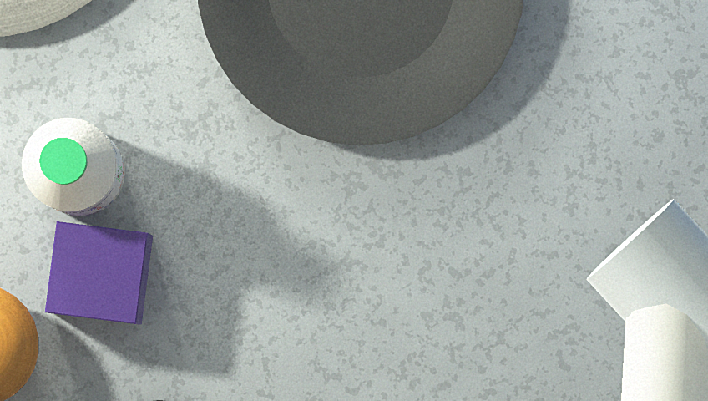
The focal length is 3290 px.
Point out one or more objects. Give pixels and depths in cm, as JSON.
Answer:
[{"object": "block", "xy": [98, 272], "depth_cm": 219.7}]

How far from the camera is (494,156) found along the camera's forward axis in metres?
2.262

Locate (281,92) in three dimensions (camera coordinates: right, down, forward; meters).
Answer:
(-0.049, -0.074, 2.248)

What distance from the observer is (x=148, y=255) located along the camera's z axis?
2.232 metres

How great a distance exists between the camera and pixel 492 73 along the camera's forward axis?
2.241m

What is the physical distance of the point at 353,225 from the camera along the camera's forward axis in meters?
2.260

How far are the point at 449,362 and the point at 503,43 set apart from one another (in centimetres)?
22.1

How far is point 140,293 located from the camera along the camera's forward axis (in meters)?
2.204

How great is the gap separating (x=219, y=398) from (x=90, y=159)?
214 mm

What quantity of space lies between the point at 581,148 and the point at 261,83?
8.83 inches

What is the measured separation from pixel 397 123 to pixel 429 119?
0.022 metres

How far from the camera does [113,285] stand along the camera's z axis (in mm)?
2196

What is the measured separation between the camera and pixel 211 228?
7.414ft

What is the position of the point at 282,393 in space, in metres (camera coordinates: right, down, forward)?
(-0.049, 0.132, 2.255)

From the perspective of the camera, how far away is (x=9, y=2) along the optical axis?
225.2cm
